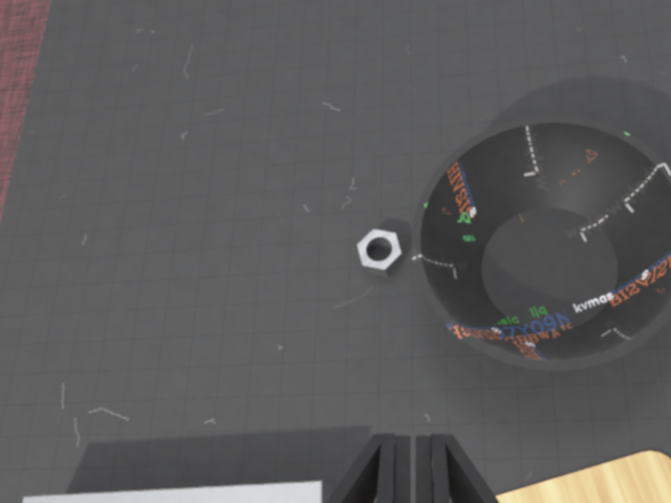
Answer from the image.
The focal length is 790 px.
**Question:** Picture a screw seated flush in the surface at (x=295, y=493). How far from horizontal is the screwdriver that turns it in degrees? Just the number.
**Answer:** 90

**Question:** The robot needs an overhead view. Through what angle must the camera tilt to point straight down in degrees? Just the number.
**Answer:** 27

